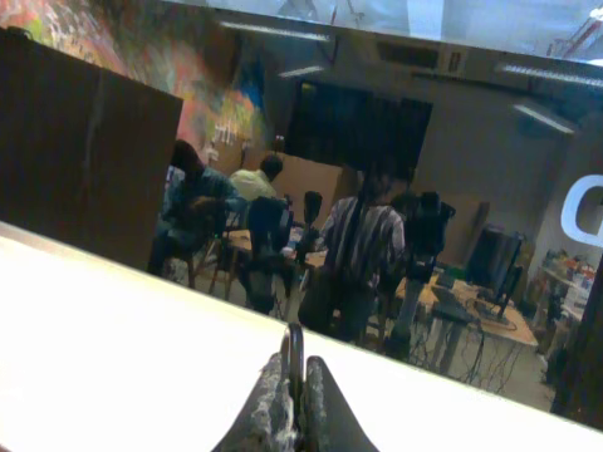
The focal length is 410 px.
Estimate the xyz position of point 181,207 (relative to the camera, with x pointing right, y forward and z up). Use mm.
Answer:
(-779, 2650, 118)

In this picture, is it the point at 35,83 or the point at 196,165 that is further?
the point at 196,165

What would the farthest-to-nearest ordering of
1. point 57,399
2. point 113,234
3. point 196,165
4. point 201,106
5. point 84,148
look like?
1. point 201,106
2. point 196,165
3. point 113,234
4. point 84,148
5. point 57,399

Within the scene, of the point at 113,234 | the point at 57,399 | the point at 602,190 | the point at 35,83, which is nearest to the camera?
the point at 602,190

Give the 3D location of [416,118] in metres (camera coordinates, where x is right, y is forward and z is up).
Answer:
(0.809, 2.864, 0.756)

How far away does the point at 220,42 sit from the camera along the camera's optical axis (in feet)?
10.474

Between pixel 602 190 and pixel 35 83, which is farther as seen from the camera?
pixel 35 83

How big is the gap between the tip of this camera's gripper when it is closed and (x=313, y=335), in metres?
0.520

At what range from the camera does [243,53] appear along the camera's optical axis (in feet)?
10.475

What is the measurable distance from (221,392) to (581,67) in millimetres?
2856

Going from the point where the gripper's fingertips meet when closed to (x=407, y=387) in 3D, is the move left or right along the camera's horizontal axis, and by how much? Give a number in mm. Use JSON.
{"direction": "right", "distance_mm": 139}

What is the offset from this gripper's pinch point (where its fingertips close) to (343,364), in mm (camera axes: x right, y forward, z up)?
(58, 462, -155)

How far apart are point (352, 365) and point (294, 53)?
115.17 inches

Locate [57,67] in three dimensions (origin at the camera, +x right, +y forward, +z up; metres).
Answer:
(-0.643, 1.064, 0.418)

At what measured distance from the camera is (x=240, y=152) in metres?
3.275

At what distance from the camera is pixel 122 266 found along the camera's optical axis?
0.697m

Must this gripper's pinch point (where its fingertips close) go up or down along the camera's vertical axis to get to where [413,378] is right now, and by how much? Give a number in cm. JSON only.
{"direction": "down", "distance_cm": 16.8}

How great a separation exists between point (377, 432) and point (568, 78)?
2.727 meters

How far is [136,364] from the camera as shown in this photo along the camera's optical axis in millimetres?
646

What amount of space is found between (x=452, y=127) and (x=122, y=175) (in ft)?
7.346

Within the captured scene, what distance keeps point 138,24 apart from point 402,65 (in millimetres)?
1912

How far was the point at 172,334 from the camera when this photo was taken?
2.046ft

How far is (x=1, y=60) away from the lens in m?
0.941

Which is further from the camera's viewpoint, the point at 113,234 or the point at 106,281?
the point at 113,234

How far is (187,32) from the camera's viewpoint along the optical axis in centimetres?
325.1

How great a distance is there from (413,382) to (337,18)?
9.652ft

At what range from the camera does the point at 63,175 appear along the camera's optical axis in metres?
1.164
